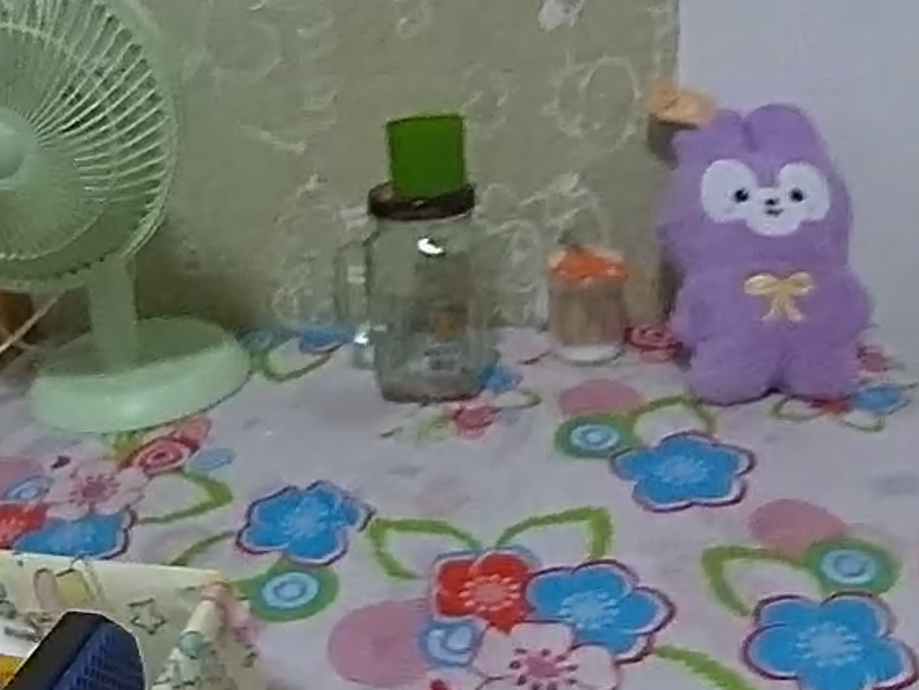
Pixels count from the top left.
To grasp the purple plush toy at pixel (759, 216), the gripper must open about 119 millimetres.
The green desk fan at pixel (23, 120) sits 516 millimetres from the camera.
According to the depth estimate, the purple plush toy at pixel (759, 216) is 663 millimetres from the camera.
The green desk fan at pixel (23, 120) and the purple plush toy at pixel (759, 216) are 470 millimetres apart.
